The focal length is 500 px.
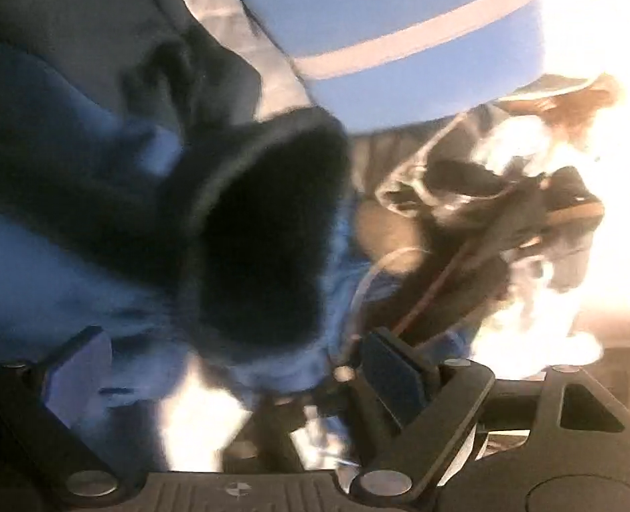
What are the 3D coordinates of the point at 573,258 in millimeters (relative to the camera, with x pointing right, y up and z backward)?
(625, -15, -1071)

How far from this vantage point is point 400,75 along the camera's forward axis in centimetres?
56.4

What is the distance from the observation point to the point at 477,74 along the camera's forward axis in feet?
1.918

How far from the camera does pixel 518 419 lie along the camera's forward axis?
0.087m

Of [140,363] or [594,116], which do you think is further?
[594,116]

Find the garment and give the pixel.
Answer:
(268, 230)

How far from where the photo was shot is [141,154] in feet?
0.967

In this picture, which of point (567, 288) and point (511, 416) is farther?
point (567, 288)

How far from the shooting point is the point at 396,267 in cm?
70.7

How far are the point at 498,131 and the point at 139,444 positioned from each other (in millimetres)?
645

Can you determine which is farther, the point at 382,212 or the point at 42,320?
the point at 382,212

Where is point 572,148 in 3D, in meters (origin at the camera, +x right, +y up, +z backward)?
(0.572, 0.219, -0.959)

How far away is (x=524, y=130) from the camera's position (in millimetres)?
720

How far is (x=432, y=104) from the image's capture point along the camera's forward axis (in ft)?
2.060

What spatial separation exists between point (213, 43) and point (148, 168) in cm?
13.6

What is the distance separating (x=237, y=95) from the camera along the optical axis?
0.353 metres

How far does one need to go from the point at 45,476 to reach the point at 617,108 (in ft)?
3.551

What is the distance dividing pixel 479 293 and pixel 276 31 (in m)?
0.492
